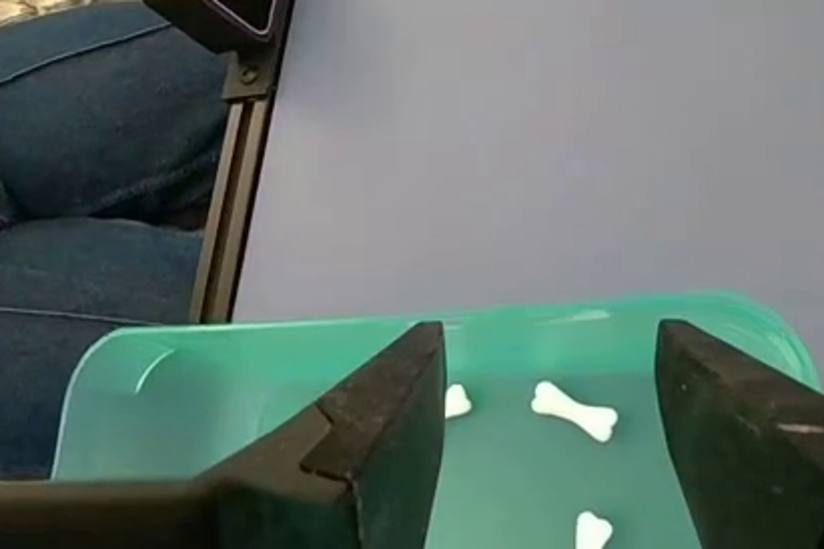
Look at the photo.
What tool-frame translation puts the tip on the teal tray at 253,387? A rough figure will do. 4 inches left, then 3 inches down, then 4 inches forward
